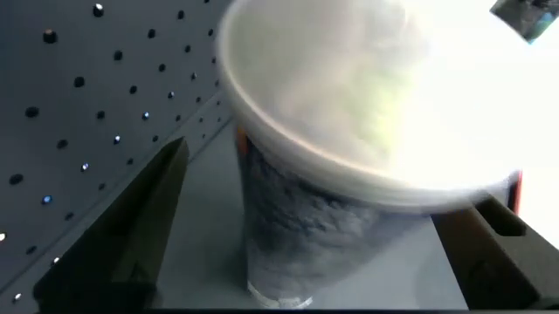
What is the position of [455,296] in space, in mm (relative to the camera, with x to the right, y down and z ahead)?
(140, 106, 229)

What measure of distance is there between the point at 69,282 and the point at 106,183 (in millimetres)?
161

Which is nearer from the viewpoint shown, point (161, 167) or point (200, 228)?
point (161, 167)

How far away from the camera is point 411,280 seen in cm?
23.4

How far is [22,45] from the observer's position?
0.126 m

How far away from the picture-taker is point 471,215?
0.087m

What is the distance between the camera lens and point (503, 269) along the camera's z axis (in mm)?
75

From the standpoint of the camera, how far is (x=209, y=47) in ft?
0.790

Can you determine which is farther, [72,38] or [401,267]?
[401,267]

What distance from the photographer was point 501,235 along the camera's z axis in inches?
3.33

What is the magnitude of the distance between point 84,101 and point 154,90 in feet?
0.168

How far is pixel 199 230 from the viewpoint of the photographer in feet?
0.811

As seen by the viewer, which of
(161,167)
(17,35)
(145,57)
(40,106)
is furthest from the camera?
(145,57)

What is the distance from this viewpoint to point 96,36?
0.499 ft

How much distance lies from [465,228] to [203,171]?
0.235m

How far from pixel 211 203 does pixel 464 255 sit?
210 millimetres

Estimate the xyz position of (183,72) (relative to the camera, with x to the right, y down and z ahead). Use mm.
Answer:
(-75, -71, 226)

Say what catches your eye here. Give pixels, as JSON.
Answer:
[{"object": "can", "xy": [306, 227]}]
